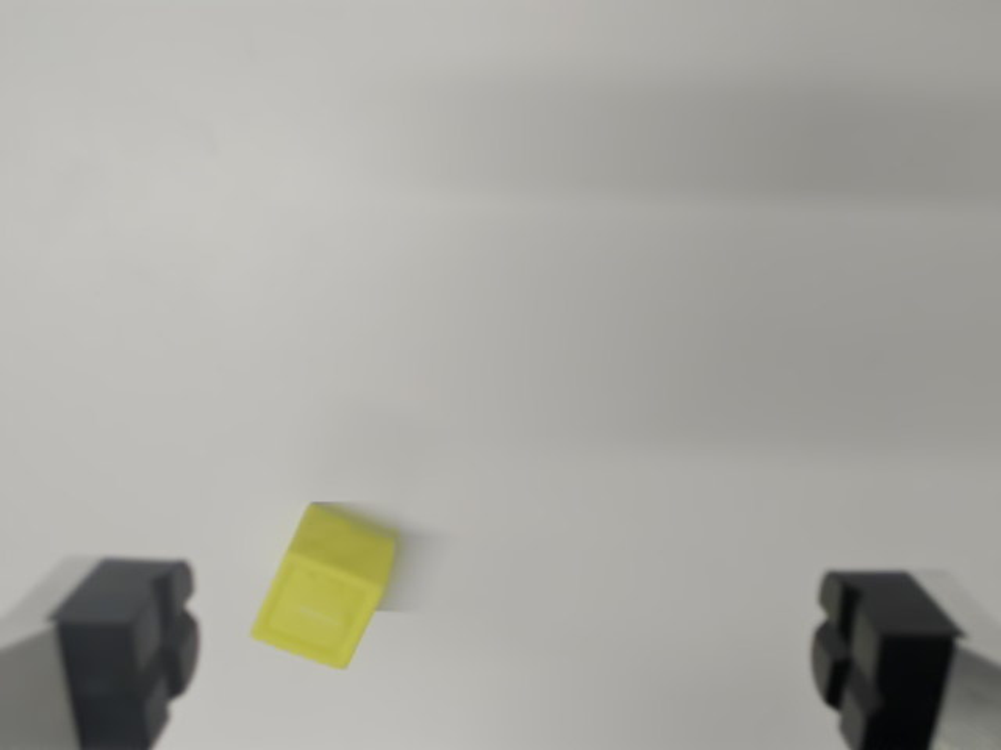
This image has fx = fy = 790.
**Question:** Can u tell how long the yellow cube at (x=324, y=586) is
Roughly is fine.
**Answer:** 81 millimeters

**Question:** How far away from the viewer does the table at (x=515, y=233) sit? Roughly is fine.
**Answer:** 411 millimeters

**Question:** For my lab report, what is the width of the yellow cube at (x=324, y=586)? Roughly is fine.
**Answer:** 56 millimeters

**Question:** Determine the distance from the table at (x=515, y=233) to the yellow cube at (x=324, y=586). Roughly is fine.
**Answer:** 208 millimeters

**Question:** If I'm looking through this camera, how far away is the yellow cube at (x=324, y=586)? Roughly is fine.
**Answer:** 412 millimeters

